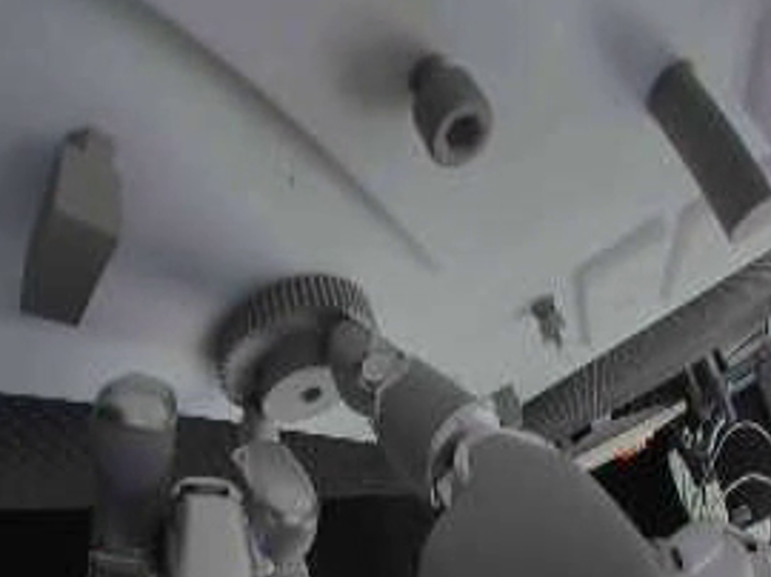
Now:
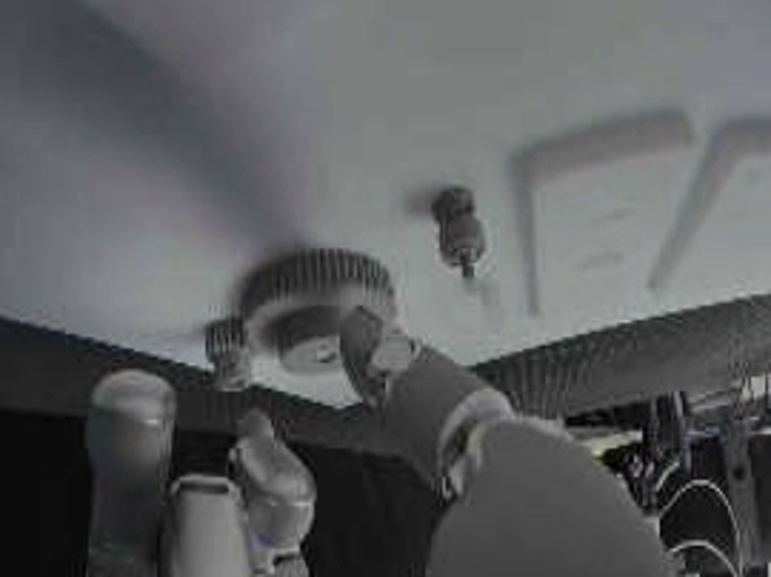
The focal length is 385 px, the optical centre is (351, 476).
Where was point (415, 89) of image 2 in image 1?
[532, 262]
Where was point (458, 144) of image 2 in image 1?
[548, 277]
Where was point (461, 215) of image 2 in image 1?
[550, 311]
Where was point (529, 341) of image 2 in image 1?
[582, 362]
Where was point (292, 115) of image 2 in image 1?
[476, 286]
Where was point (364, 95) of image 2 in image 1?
[510, 270]
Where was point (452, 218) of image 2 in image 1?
[546, 314]
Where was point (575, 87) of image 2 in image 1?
[605, 234]
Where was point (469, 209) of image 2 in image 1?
[553, 305]
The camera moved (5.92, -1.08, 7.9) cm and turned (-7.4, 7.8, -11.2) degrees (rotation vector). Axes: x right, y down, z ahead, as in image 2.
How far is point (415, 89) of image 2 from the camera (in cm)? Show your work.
In image 1: (532, 262)
Lens distortion: too large to triangulate
Depth by eye ≈ 6.7 cm
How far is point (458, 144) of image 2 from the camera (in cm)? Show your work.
In image 1: (548, 277)
Lens distortion: too large to triangulate
Depth by eye ≈ 8.2 cm
